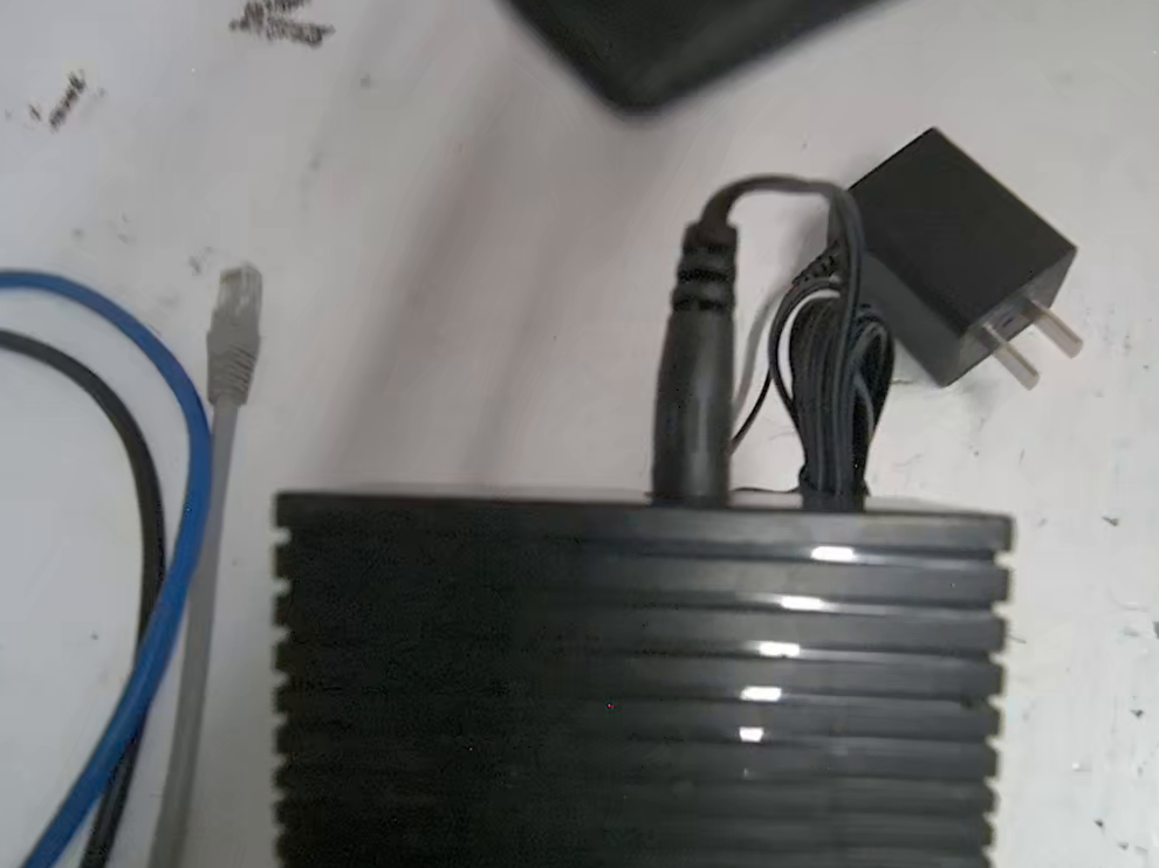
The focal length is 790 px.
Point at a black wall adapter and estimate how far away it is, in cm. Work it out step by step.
Pixel: (966, 255)
Opposite edges: (873, 170), (1021, 331)
Size in pixels = √((1021 − 873)² + (331 − 170)²) = 219 px
Physical size ≈ 5.3 cm
Depth = focal length × physical size ÷ size in pixels = 790 × 5.3 ÷ 219 = 19.1 cm
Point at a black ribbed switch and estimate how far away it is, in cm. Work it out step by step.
Pixel: (642, 746)
Opposite edges: (280, 865), (989, 867)
Size in pixels = √((989 − 280)² + (867 − 865)²) = 709 px
Physical size ≈ 6.4 cm
Depth = focal length × physical size ÷ size in pixels = 790 × 6.4 ÷ 709 = 7.1 cm
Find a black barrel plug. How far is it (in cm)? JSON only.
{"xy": [698, 369], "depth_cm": 8.1}
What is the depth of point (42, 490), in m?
0.251
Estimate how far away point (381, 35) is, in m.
0.295
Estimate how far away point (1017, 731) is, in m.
0.175
